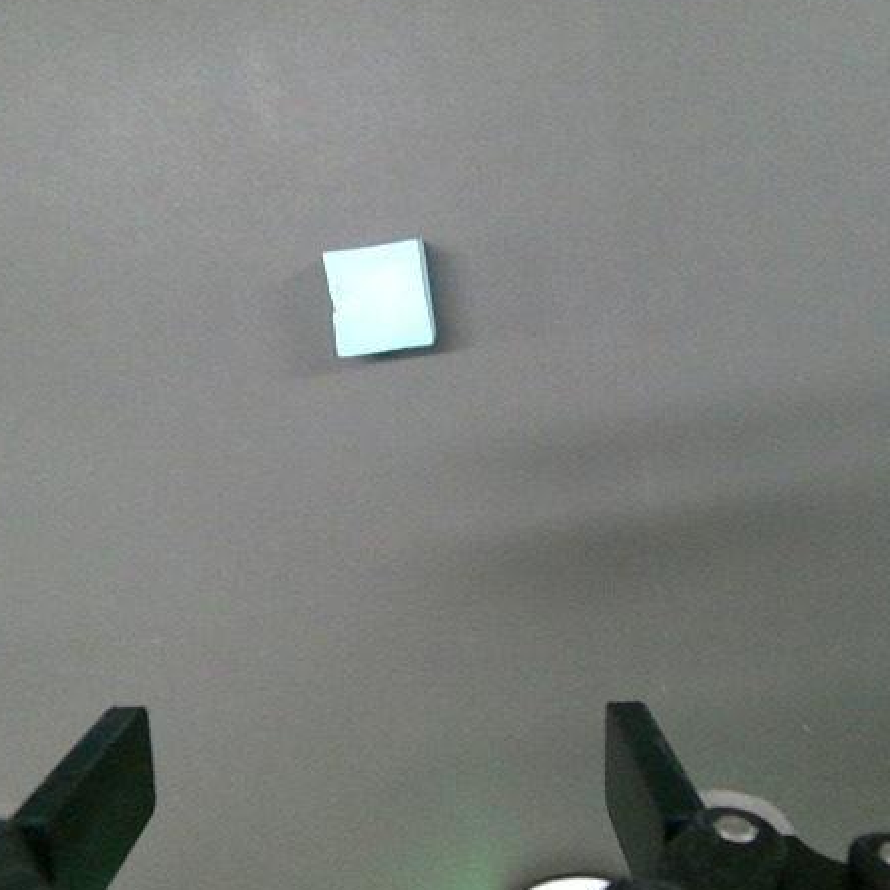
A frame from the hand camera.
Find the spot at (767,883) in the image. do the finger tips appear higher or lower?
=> Higher.
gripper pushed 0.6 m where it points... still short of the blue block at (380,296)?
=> No.
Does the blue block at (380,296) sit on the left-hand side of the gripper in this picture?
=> Yes.
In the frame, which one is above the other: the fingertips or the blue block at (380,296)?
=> The blue block at (380,296).
